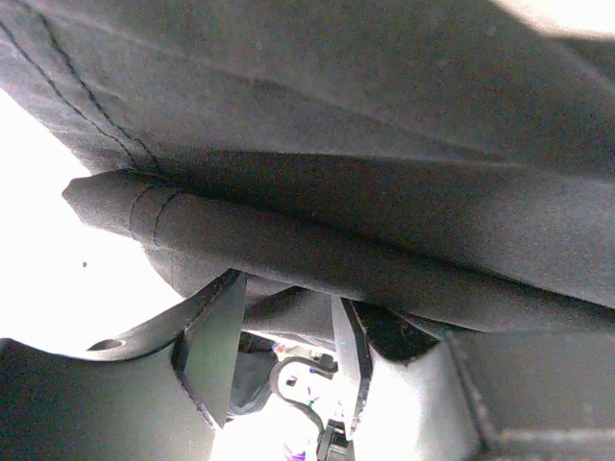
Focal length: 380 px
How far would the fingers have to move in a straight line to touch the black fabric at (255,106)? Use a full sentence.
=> The gap from the gripper tips to the black fabric at (255,106) is around 7.5 centimeters.
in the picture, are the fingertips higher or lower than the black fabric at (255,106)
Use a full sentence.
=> In the picture, the fingertips appear lower than the black fabric at (255,106).
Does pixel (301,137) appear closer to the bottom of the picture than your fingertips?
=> No.
